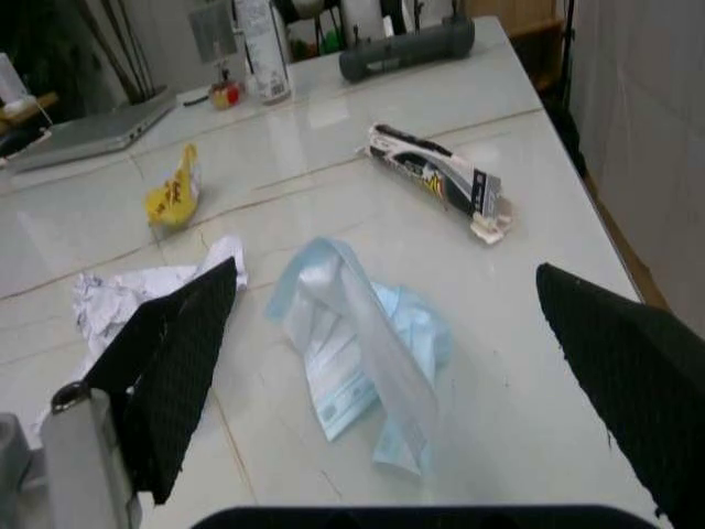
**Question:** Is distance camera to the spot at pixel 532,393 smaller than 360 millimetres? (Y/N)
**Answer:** Y

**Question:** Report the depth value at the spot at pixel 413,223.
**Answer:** It's about 307 millimetres away.

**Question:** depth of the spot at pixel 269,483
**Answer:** The camera is 194 millimetres from the spot at pixel 269,483.

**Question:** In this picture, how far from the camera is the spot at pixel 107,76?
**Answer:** 2594 millimetres.

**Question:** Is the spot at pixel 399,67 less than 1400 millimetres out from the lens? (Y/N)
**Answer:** Y

